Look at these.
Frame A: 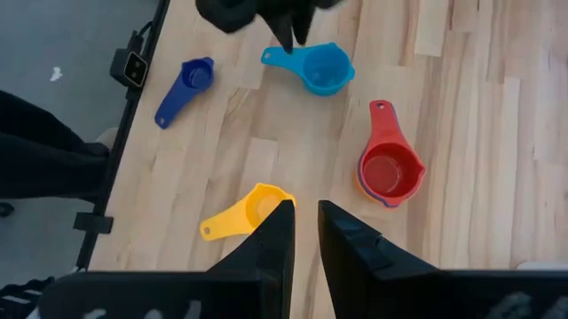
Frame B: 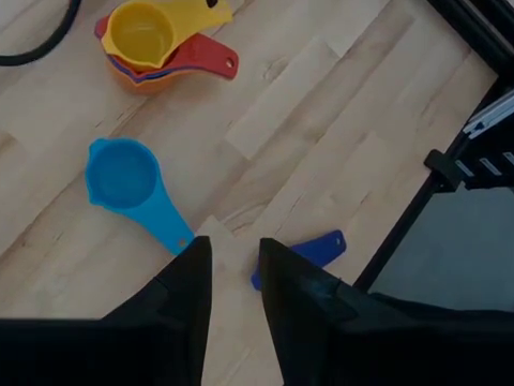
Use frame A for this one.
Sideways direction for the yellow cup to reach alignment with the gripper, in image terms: right.
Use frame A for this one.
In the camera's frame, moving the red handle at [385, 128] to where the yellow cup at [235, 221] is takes 19.9 centimetres left, 12.6 centimetres down and 2.0 centimetres forward.
